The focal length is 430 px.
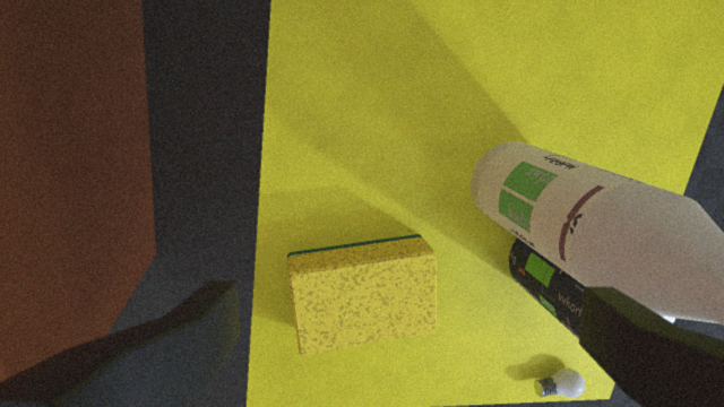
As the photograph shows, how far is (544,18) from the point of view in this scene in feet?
1.080

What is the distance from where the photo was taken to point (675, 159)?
1.292ft

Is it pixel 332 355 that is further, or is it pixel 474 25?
pixel 332 355

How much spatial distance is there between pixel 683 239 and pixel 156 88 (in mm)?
1143

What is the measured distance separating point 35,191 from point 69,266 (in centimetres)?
15.9

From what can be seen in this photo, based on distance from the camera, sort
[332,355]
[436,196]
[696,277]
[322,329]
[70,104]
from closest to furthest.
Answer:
1. [696,277]
2. [322,329]
3. [436,196]
4. [332,355]
5. [70,104]

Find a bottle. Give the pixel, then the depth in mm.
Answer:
(606,228), 217 mm

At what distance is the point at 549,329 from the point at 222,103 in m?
0.963

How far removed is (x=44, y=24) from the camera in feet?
1.934

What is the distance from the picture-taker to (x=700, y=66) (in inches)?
14.49

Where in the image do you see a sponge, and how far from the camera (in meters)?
(362, 293), 0.330 meters

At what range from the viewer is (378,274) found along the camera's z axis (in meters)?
0.327

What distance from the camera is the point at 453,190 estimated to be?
0.360 metres

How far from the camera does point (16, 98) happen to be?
529 millimetres

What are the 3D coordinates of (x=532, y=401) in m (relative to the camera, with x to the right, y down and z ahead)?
(0.182, 0.212, 0.455)

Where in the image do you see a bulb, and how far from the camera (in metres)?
[561,383], 0.426 metres

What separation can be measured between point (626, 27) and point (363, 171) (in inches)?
9.50

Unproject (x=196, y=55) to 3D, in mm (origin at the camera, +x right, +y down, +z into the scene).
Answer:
(-415, -370, 1069)

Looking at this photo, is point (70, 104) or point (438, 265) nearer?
point (438, 265)

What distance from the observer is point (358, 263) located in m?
0.322
